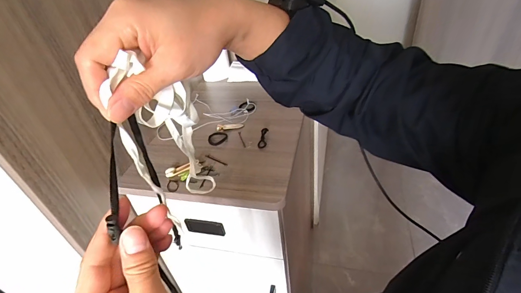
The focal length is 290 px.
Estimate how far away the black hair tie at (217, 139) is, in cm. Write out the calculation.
Edges: (208, 141), (227, 135)
Actual size ≈ 4.1 cm
Apparent size = √((227 − 208)² + (141 − 135)²) = 20 px
Depth = focal length × actual size / apparent size = 290 × 4.1 / 20 = 59.5 cm
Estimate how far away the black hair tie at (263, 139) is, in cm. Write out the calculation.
Edges: (266, 127), (261, 149)
Actual size ≈ 4.2 cm
Apparent size = √((266 − 261)² + (149 − 127)²) = 23 px
Depth = focal length × actual size / apparent size = 290 × 4.2 / 23 = 53.0 cm
